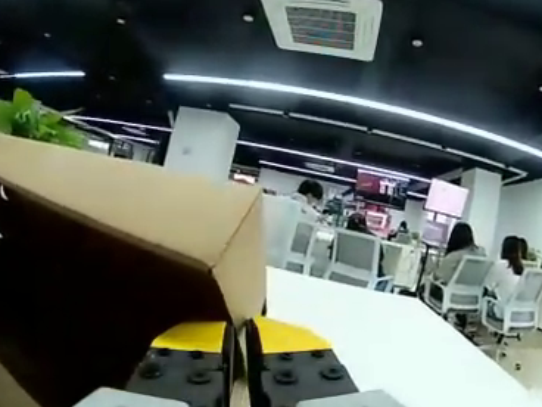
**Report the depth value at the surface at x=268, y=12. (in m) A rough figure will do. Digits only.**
2.3

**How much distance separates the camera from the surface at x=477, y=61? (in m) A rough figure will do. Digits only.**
2.3

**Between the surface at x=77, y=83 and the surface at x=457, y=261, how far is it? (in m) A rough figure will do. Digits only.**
5.7

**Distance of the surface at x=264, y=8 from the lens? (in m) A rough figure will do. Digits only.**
2.3

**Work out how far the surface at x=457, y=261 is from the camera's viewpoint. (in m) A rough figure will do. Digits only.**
2.3

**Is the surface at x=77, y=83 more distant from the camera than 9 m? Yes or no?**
No

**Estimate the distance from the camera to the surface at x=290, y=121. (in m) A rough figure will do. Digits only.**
4.8

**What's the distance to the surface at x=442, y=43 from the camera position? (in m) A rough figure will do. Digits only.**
2.2

